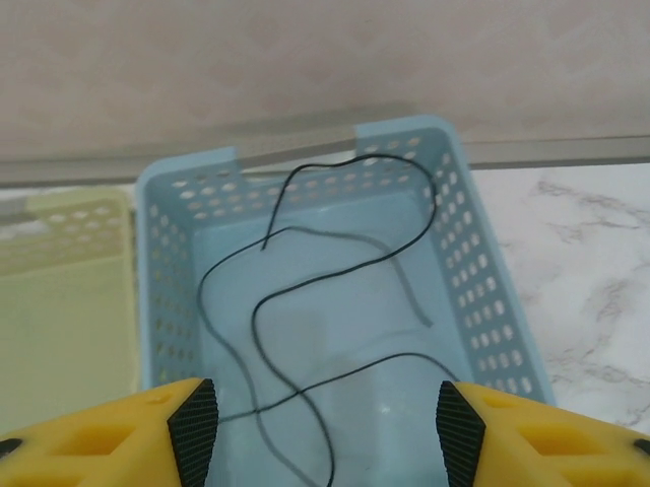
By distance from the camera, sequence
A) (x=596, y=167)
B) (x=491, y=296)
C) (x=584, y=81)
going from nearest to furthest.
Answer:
(x=491, y=296) → (x=584, y=81) → (x=596, y=167)

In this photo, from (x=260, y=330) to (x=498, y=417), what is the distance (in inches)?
9.56

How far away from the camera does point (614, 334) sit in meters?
0.299

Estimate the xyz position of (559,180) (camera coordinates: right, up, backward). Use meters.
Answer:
(0.203, 0.058, -0.346)

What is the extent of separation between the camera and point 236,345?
29.4 cm

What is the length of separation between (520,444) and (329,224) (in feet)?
0.876

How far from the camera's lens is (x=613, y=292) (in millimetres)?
310

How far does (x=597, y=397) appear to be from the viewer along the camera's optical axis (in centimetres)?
28.3

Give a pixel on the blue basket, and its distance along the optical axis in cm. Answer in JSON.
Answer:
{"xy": [163, 264], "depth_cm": 25.8}

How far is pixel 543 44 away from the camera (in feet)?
0.886

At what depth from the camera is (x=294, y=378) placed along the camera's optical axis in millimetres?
286

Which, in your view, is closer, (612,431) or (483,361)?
(612,431)

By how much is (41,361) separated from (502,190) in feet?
1.273

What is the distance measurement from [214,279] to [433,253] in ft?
0.565

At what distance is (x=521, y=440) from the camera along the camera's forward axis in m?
0.065

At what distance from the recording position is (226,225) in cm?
32.4

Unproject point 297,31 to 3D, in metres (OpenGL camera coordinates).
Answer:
(-0.018, 0.135, -0.250)

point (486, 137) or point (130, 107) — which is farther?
point (486, 137)
